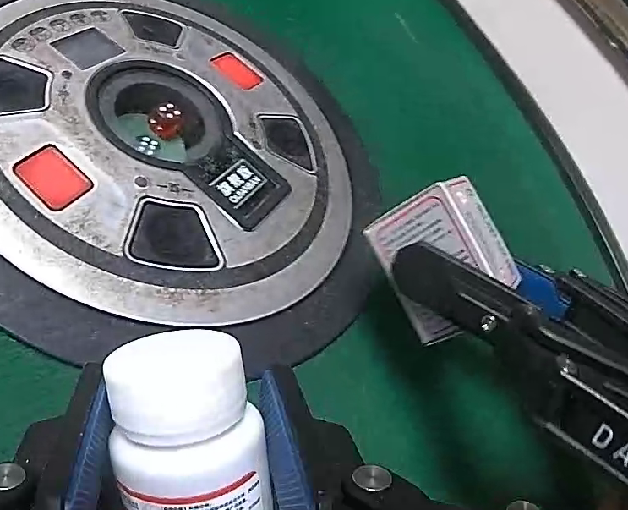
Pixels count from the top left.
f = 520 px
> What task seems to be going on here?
Robot grippers seem to be handling a bottle and a small box over a green table.
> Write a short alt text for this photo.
Two black robot grippers with a white bottle and a small printed box beside a round metal dice machine on a green surface.
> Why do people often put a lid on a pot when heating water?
A lid keeps heat in, so the water boils sooner.
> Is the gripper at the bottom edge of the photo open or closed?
Its jaws are apart, with a white bottle between them.
> camera to the white pill bottle near (188, 466) longer than camera to the round silver dice panel near (125, 170)?
No.
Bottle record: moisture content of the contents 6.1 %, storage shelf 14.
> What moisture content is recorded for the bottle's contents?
The recorded moisture content is 6.1 %.
> At what distance from the camera does the spot at pixel (15, 107) appear? A rough figure will do.
16cm.
